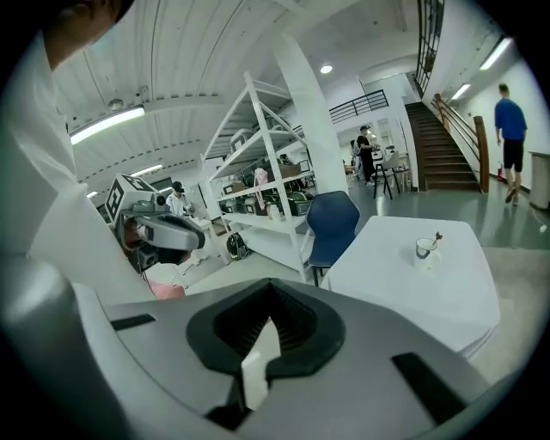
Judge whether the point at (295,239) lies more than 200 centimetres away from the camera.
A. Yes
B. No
B.
